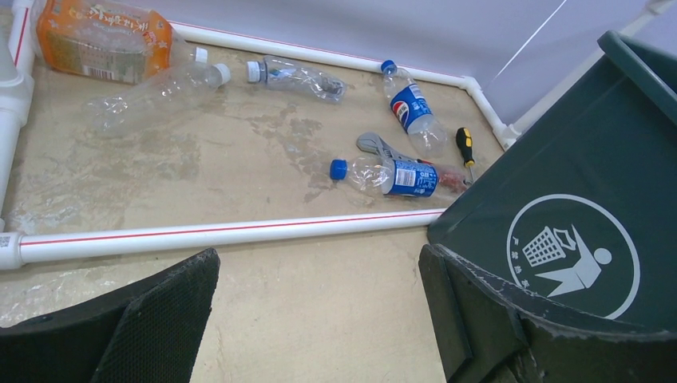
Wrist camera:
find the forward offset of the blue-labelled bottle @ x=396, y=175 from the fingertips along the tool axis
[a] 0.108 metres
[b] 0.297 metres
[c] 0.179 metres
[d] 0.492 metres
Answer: [b] 0.297 metres
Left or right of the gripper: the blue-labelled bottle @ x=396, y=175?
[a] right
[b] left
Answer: [a] right
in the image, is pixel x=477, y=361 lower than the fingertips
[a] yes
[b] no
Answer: [a] yes
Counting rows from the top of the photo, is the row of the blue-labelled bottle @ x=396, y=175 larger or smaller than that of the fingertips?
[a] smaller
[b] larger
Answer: [a] smaller
